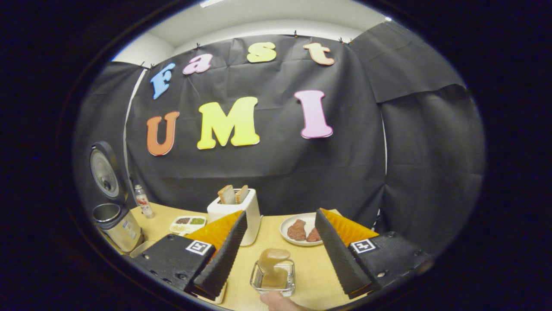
* **further back: point x=255, y=118 or point x=329, y=244:** Point x=255, y=118.
* **point x=329, y=65 depth estimate:** 66 cm.
* **point x=365, y=142 camera depth:** 67 cm.
